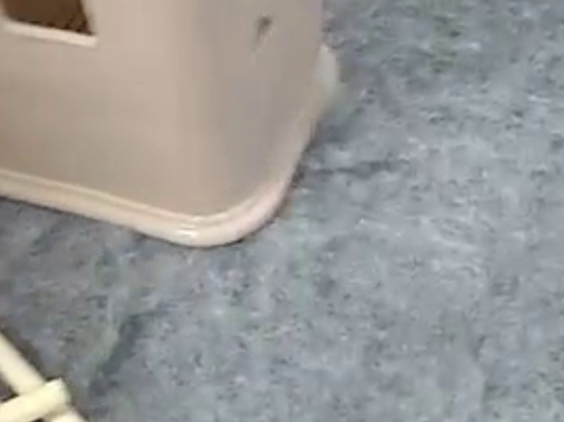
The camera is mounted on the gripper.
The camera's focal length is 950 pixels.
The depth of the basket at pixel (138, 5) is 18.2 cm.
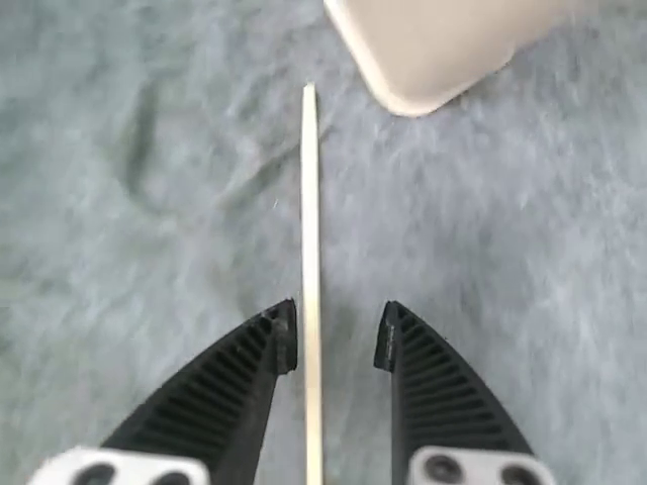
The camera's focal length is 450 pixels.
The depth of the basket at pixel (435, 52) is 14.7 cm.
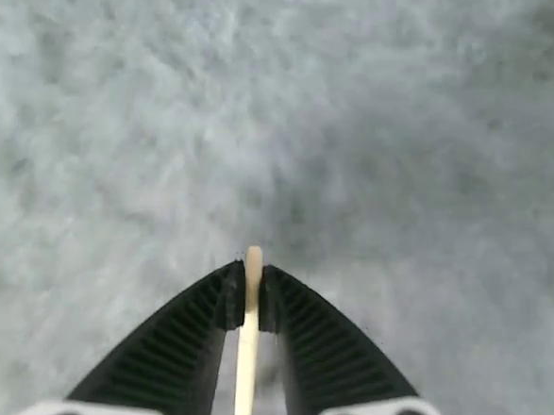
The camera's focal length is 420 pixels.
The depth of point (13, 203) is 12.9 cm.
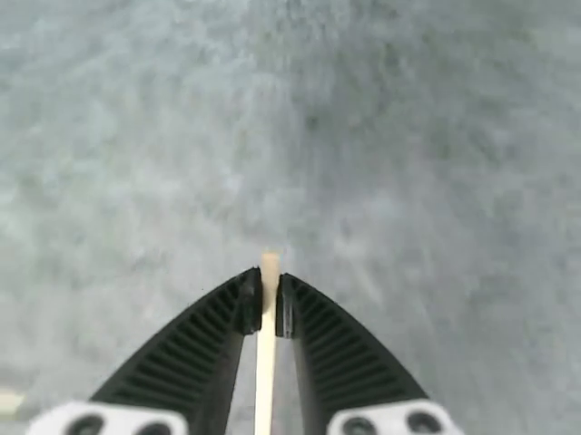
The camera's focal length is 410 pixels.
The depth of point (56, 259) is 17.7 cm.
